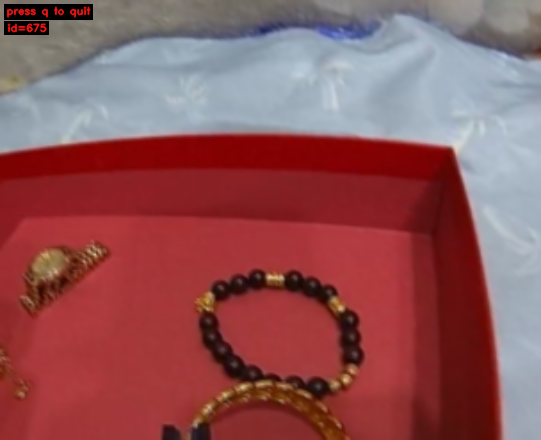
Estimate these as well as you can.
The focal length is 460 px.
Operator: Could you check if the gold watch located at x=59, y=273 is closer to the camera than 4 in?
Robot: No
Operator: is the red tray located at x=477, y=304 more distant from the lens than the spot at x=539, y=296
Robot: No
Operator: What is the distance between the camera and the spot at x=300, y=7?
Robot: 14.1 in
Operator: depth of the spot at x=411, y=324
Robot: 6.8 in
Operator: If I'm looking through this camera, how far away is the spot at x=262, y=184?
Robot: 8.5 in
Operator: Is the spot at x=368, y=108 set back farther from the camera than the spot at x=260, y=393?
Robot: Yes
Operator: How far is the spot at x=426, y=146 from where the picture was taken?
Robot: 7.3 in
